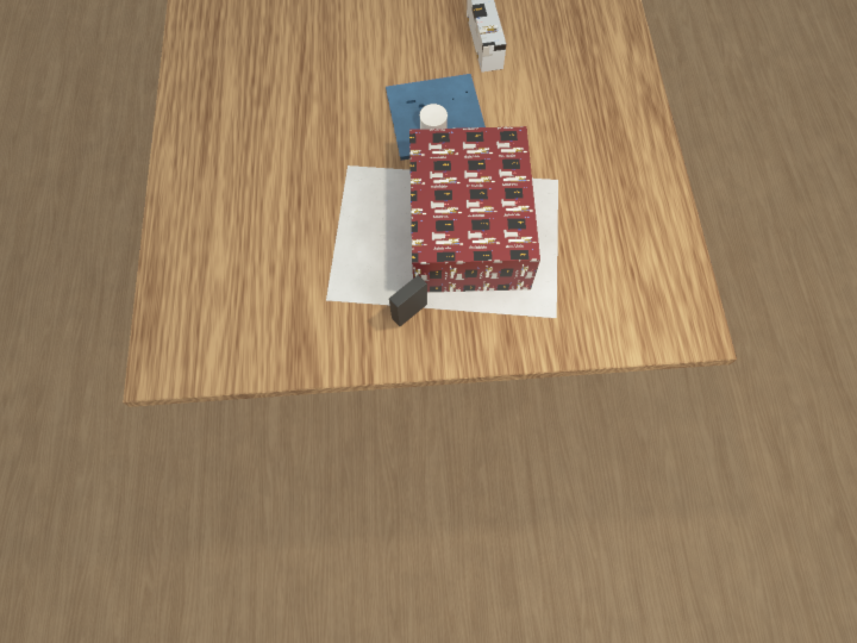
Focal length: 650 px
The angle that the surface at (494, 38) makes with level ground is 1°.
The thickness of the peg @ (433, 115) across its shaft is 4.8cm.
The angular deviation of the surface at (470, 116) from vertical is 90°.
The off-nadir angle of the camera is 22°.
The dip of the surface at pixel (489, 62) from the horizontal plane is 90°.
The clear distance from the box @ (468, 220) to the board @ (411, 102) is 2.0cm.
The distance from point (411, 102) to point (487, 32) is 18.8cm.
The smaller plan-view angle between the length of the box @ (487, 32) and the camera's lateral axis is 80°.
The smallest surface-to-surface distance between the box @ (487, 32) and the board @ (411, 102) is 2.4cm.
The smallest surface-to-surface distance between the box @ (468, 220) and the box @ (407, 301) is 0.6cm.
